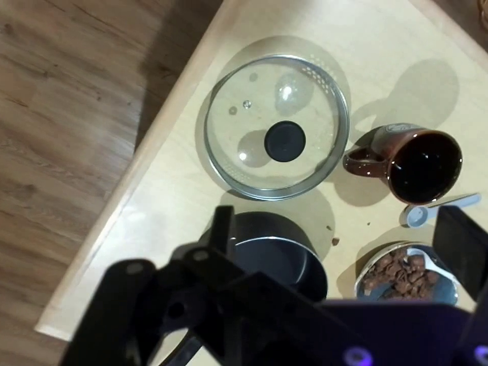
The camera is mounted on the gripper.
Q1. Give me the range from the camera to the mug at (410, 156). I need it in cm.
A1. From where the picture was taken, the mug at (410, 156) is about 53.1 cm away.

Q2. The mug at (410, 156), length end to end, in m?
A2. The overall length of the mug at (410, 156) works out to 0.126 m.

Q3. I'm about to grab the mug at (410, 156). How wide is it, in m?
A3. The span of the mug at (410, 156) from edge to edge is 0.087 m.

